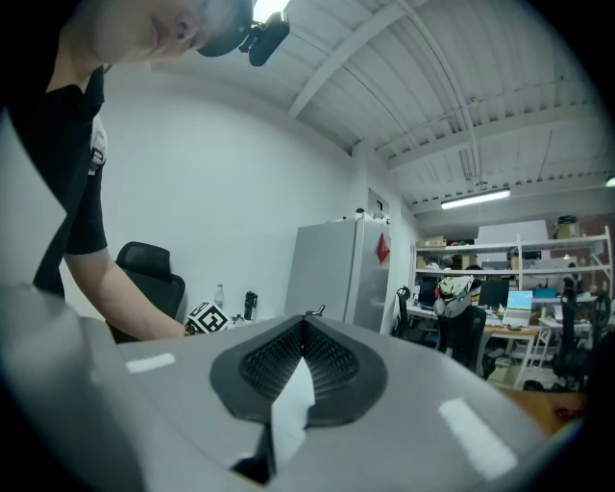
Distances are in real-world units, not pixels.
Euclidean distance the spot at (248, 186) to the spot at (379, 187): 1.496 m
distance to the spot at (320, 153) minus distance to the spot at (273, 252): 0.329 m
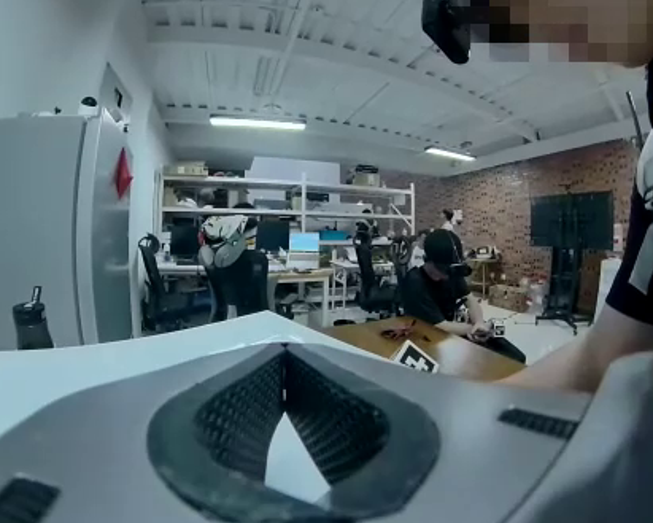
Euclidean distance the spot at (153, 178) to the spot at (283, 156): 1.974 m
